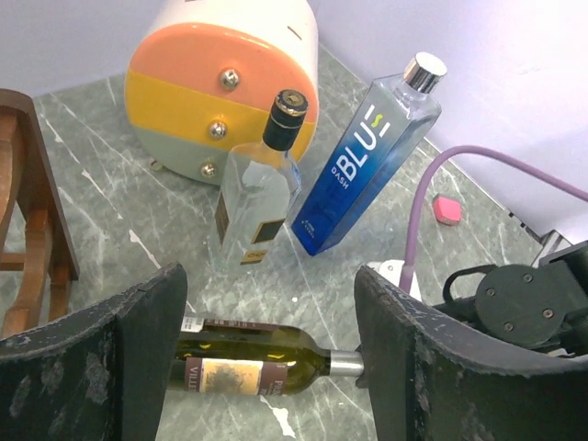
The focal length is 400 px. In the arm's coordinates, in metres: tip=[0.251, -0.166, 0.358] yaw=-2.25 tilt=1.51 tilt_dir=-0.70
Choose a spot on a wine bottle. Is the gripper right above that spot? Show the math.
Wine bottle: pixel (239, 357)
Going straight down, the gripper lands at: (183, 419)
Error right in the image ≈ 0.037 m
Error up in the image ≈ 0.042 m
Image right, in the arm's axes = (cos(yaw), sin(yaw)) = (cos(-2.25), sin(-2.25)) = (-0.628, -0.778)
Image up, in the arm's axes = (-sin(yaw), cos(yaw)) = (0.778, -0.628)
Move = error right × image right + error up × image up = 0.037 × (-0.628, -0.778) + 0.042 × (0.778, -0.628) = (0.009, -0.055) m
Target = tip + move = (0.251, -0.166) + (0.009, -0.055) = (0.260, -0.221) m
Distance to move = √(0.009² + (-0.055)²) = 0.056 m
Lined up (within 0.02 m)? 0.056 ≥ 0.02, so no
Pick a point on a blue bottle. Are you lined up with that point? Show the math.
Blue bottle: pixel (399, 112)
Going straight down, the gripper lands at: (183, 419)
Error right in the image ≈ 0.140 m
Error up in the image ≈ 0.233 m
Image right, in the arm's axes = (cos(yaw), sin(yaw)) = (cos(-2.25), sin(-2.25)) = (-0.628, -0.778)
Image up, in the arm's axes = (-sin(yaw), cos(yaw)) = (0.778, -0.628)
Move = error right × image right + error up × image up = 0.140 × (-0.628, -0.778) + 0.233 × (0.778, -0.628) = (0.093, -0.255) m
Target = tip + move = (0.251, -0.166) + (0.093, -0.255) = (0.344, -0.421) m
Distance to move = √(0.093² + (-0.255)²) = 0.271 m
Lined up (within 0.02 m)? 0.271 ≥ 0.02, so no
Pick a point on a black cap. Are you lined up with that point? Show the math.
Black cap: pixel (290, 103)
Going straight down, the gripper lands at: (183, 419)
Error right in the image ≈ 0.029 m
Error up in the image ≈ 0.193 m
Image right, in the arm's axes = (cos(yaw), sin(yaw)) = (cos(-2.25), sin(-2.25)) = (-0.628, -0.778)
Image up, in the arm's axes = (-sin(yaw), cos(yaw)) = (0.778, -0.628)
Move = error right × image right + error up × image up = 0.029 × (-0.628, -0.778) + 0.193 × (0.778, -0.628) = (0.132, -0.144) m
Target = tip + move = (0.251, -0.166) + (0.132, -0.144) = (0.383, -0.310) m
Distance to move = √(0.132² + (-0.144)²) = 0.195 m
Lined up (within 0.02 m)? 0.195 ≥ 0.02, so no
